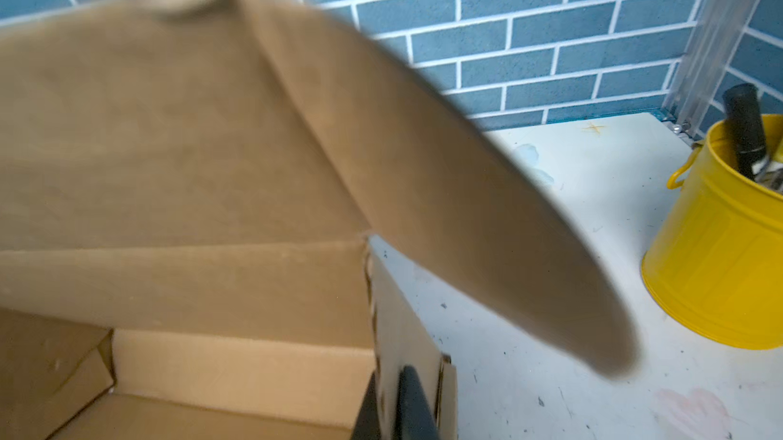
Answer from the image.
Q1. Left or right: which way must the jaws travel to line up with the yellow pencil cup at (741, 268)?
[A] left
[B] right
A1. [B] right

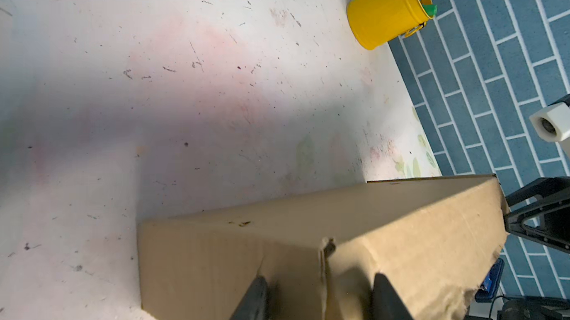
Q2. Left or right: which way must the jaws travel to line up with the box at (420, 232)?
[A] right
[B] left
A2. [A] right

